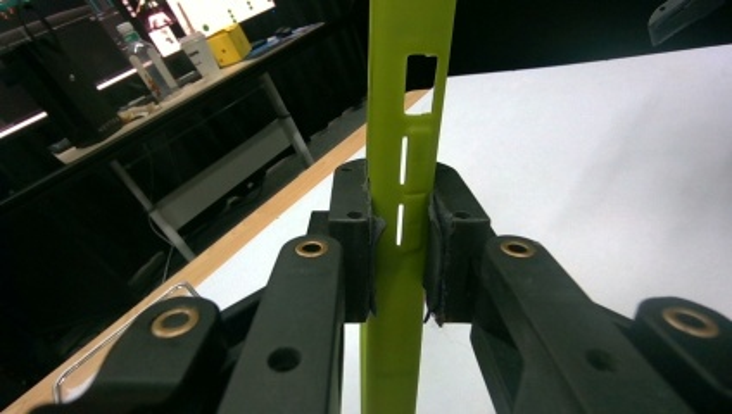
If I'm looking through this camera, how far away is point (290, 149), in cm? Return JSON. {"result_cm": 221.0}
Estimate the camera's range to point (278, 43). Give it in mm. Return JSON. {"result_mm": 1336}
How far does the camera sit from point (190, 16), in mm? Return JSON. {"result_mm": 1509}
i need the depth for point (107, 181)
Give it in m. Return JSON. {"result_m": 1.557}
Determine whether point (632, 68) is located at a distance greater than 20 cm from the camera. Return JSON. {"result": true}
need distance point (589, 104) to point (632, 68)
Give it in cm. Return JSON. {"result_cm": 9.6}
